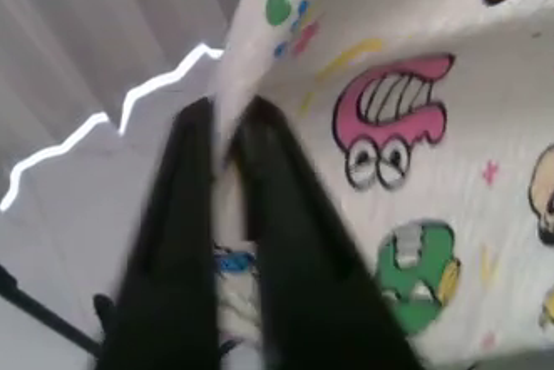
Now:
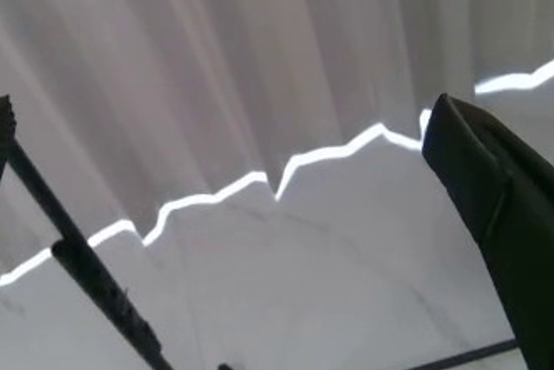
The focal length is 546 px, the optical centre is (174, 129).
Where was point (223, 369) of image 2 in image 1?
[98, 298]
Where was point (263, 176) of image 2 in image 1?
[104, 116]
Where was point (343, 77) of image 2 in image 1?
[157, 5]
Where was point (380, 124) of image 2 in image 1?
[202, 44]
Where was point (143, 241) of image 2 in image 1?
out of view
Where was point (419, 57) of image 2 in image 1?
out of view
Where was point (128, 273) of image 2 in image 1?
out of view
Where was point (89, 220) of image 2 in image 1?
out of view
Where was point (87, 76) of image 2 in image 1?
out of view
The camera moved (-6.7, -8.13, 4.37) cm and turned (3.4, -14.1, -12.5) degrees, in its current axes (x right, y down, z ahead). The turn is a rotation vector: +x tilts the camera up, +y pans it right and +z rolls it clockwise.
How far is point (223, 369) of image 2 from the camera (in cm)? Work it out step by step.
Same point in image 1: (98, 298)
Lens distortion: small
Without the rotation = (98, 298) rotated by (-3.4, 14.1, 12.5) degrees = (193, 326)
Parallax in y = 326 - 369 = -43 px
Pixels from centre = 326 - 129 = 197 px
Depth = (focal length · move down - pixels from centre · move ahead) / parallax = (546 · (-8.13) - 197 · 4.37) / (-43) = (-4438.98 - 860.89) / (-43) = -5299.87 / (-43) = 123.3 cm
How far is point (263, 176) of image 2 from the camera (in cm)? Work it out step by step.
Same point in image 1: (104, 116)
Lens distortion: small
Without the rotation = (104, 116) rotated by (-3.4, 14.1, 12.5) degrees = (239, 148)
Parallax in y = 148 - 176 = -28 px
Pixels from centre = 148 - 129 = 19 px
Depth = (focal length · move down - pixels from centre · move ahead) / parallax = (546 · (-8.13) - 19 · 4.37) / (-28) = (-4438.98 - 83.03) / (-28) = -4522.01 / (-28) = 161.5 cm
